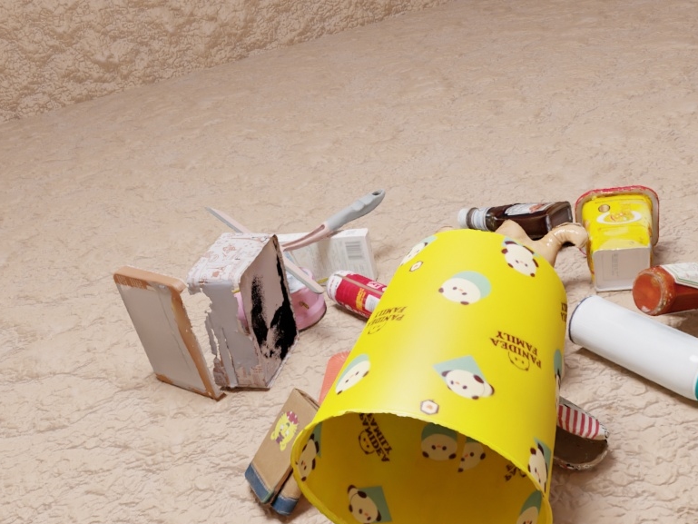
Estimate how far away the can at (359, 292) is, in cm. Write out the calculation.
Edge pixels: (328, 278), (378, 304)
True size ≈ 8.0 cm
Size in pixels = √((378 − 328)² + (304 − 278)²) = 56 px
Focal length ≈ 830 px
Distance from the camera = focal length × true size ÷ size in pixels = 830 × 8.0 ÷ 56 = 118.6 cm
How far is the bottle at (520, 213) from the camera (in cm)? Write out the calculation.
Edge pixels: (458, 224), (573, 219)
True size ≈ 18.1 cm
Size in pixels = √((573 − 458)² + (224 − 219)²) = 115 px
Distance from the camera = focal length × true size ÷ size in pixels = 830 × 18.1 ÷ 115 = 130.6 cm
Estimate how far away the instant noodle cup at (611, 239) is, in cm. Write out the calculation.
Edge pixels: (616, 187), (616, 290)
True size ≈ 14.4 cm
Size in pixels = 290 − 187 = 103 px
Distance from the camera = focal length × true size ÷ size in pixels = 830 × 14.4 ÷ 103 = 116.0 cm
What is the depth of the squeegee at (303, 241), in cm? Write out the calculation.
Edge pixels: (207, 211), (385, 191)
True size ≈ 26.6 cm
Size in pixels = √((385 − 207)² + (211 − 191)²) = 179 px
Distance from the camera = focal length × true size ÷ size in pixels = 830 × 26.6 ÷ 179 = 123.3 cm
